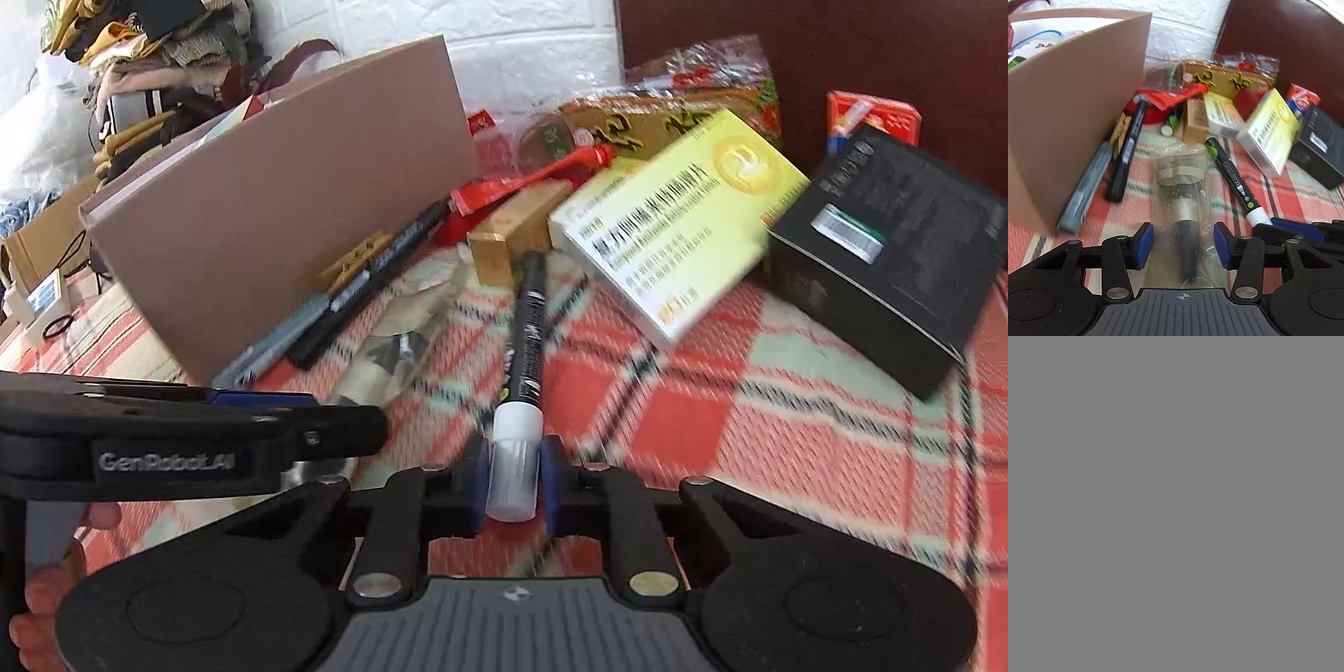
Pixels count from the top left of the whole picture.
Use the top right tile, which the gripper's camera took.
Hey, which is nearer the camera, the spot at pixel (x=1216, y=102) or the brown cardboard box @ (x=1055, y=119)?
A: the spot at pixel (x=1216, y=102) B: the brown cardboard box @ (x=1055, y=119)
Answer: B
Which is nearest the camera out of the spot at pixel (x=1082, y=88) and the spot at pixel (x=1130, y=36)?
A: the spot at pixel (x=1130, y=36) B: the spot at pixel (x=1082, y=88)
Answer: B
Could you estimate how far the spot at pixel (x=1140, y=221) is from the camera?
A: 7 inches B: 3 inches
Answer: A
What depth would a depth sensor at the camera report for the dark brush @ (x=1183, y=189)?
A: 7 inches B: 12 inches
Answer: A
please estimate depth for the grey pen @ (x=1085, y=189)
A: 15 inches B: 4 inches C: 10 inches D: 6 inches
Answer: D
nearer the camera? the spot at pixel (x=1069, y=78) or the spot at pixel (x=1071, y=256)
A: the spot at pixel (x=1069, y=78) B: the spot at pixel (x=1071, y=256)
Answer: B
